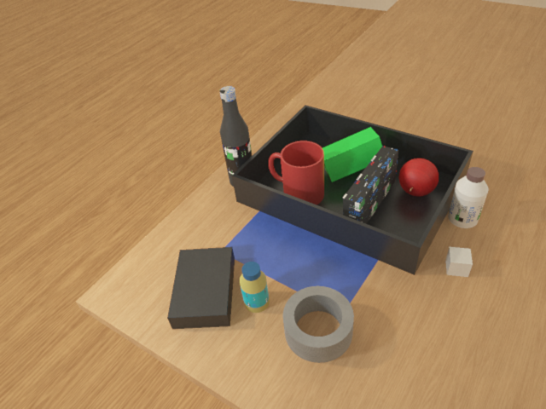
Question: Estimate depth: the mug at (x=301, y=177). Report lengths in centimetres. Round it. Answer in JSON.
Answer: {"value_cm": 90}

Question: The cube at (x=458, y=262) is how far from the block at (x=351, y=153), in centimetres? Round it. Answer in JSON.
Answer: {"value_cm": 31}

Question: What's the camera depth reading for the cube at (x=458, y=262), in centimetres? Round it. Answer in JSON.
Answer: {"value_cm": 79}

